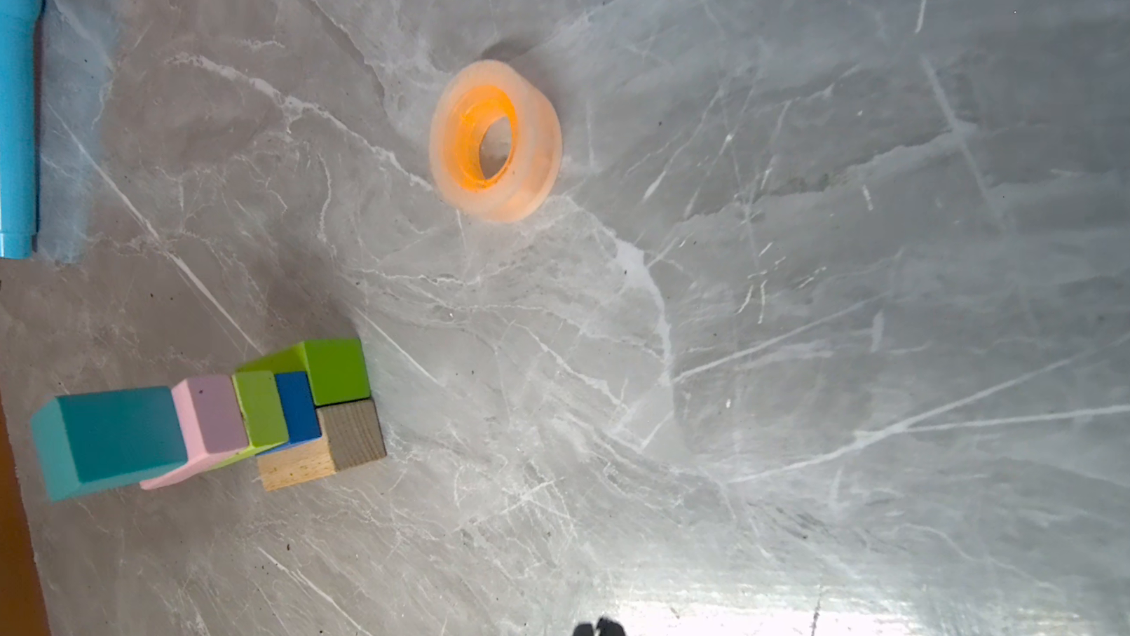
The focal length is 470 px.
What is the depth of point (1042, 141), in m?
0.122
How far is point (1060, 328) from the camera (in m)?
0.124
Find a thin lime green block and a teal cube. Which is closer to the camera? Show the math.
Thin lime green block: pixel (330, 360), depth ~ 22.8 cm
Teal cube: pixel (106, 438), depth ~ 16.4 cm
Compare the depths: 16.4 < 22.8
Answer: teal cube
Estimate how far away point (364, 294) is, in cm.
24.0
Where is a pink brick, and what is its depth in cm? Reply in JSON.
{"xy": [204, 395], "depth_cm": 18.1}
